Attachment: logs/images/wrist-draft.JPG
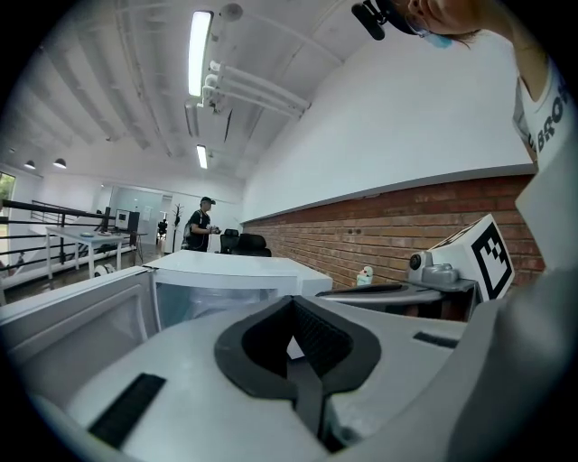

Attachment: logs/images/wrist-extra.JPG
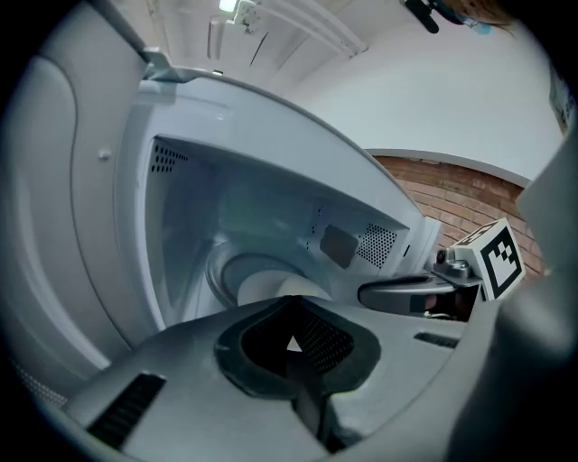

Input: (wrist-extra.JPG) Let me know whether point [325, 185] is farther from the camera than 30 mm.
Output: yep
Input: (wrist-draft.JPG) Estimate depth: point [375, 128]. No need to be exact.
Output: 650 mm.
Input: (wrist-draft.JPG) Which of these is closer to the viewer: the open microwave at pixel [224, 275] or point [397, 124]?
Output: the open microwave at pixel [224, 275]
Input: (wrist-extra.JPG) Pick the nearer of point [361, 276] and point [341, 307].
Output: I'd say point [341, 307].
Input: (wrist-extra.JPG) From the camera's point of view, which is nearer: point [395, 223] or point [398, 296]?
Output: The nearer one is point [398, 296].
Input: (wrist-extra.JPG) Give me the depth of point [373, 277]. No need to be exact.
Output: Maybe 210 mm.
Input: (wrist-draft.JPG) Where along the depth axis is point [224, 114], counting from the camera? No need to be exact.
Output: Around 1628 mm.
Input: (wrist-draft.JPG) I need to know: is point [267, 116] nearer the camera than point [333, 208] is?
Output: nope
